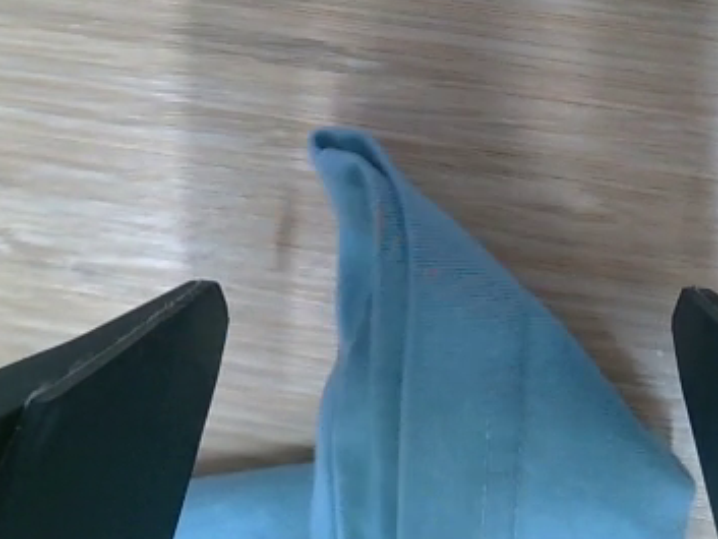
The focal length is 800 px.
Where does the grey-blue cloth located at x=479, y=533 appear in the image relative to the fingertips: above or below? Below.
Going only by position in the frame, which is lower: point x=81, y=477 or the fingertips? Point x=81, y=477.
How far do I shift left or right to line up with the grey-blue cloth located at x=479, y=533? Right by 0.7 cm.
